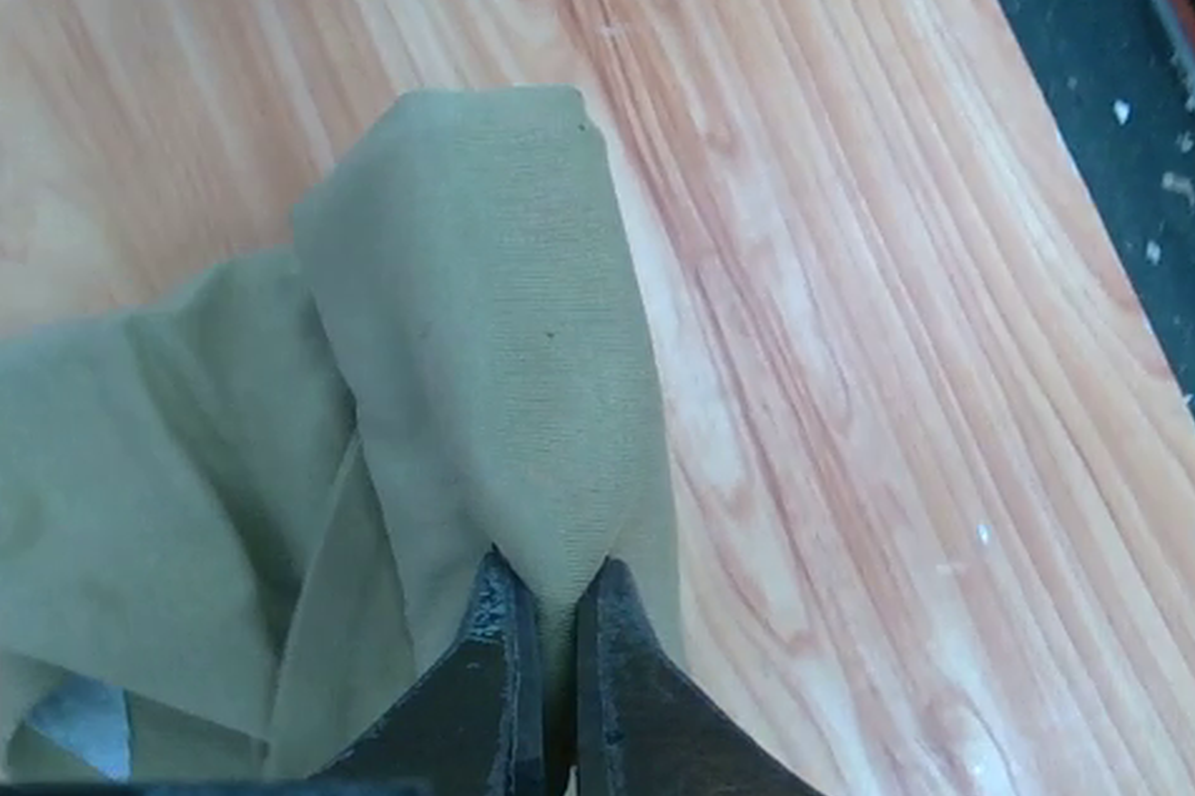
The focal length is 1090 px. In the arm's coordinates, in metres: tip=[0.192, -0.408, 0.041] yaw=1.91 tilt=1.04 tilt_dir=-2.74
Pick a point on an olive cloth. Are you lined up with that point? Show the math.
Olive cloth: at (254, 455)
Where the gripper would land if it went straight down: (582, 586)
Gap right in the image ≈ -0.052 m
Gap up in the image ≈ 0.021 m
Image right, in the arm's axes = (cos(yaw), sin(yaw)) = (cos(1.91), sin(1.91)) = (-0.333, 0.943)
Image up, in the arm's axes = (-sin(yaw), cos(yaw)) = (-0.943, -0.333)
Move = gap right × image right + gap up × image up = -0.052 × (-0.333, 0.943) + 0.021 × (-0.943, -0.333) = (-0.002, -0.056) m
Goal = tip + move = (0.192, -0.408) + (-0.002, -0.056) = (0.190, -0.464) m
Distance to move = √((-0.002)² + (-0.056)²) = 0.056 m
Lined up (within 0.02 m)? 0.056 ≥ 0.02, so no
